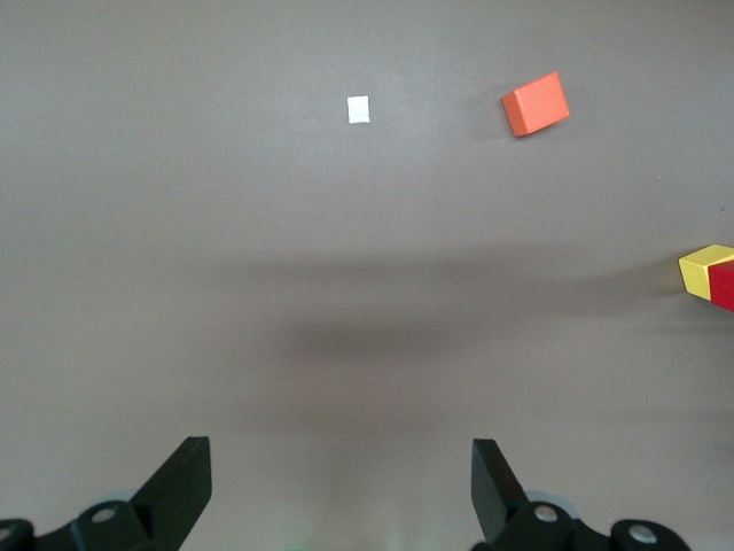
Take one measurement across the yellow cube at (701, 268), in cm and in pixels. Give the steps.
Physical size: about 6.5 cm
Endpoints: (688, 292), (715, 245)
Size in the image = sqrt((715 - 688)^2 + (292 - 245)^2) = 54 px
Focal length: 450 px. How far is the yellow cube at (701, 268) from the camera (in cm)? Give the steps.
Depth = focal length * physical size / size in the image = 450 * 6.5 / 54 = 54.2 cm
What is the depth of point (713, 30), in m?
0.50
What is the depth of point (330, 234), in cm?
55.8
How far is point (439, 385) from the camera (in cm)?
60.9
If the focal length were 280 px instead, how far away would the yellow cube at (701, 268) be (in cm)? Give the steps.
Depth = focal length * physical size / size in the image = 280 * 6.5 / 54 = 33.7 cm
